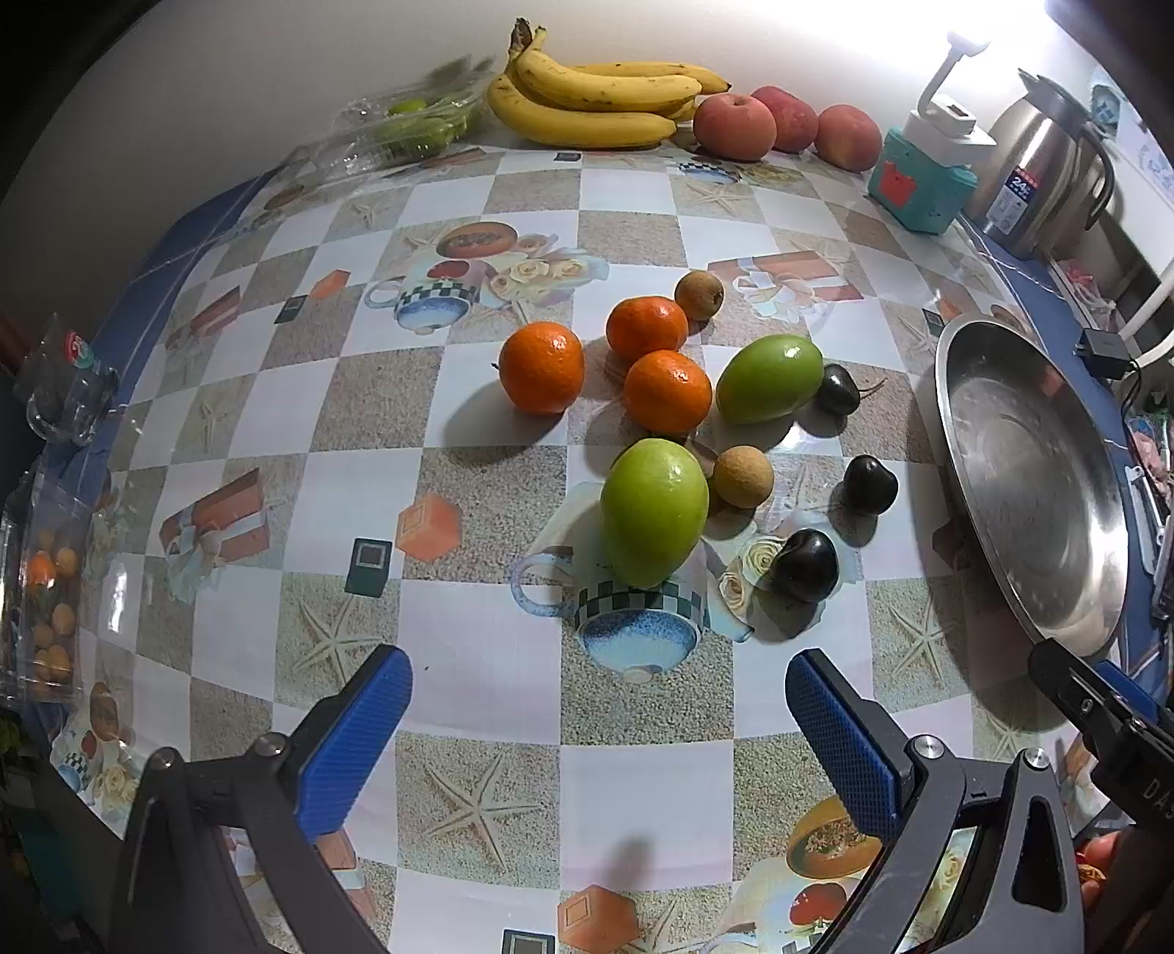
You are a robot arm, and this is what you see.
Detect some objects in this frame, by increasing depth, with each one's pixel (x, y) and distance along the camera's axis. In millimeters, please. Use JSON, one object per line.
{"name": "green jujube fruit", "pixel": [654, 499], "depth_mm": 152}
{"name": "green jujube fruit", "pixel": [772, 376], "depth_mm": 176}

